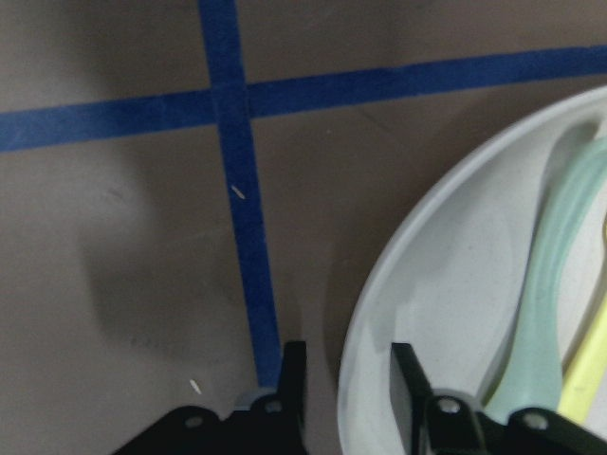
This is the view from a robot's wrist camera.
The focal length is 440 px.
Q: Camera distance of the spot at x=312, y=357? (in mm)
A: Roughly 174 millimetres.
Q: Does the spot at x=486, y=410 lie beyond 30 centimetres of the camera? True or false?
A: False.
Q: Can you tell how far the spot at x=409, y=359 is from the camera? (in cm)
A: Roughly 14.3 centimetres.
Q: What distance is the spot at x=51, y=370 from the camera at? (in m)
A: Roughly 0.146 metres.
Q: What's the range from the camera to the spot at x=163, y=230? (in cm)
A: Roughly 14.1 centimetres.
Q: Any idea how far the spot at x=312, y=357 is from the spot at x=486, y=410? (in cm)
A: Roughly 8.4 centimetres.
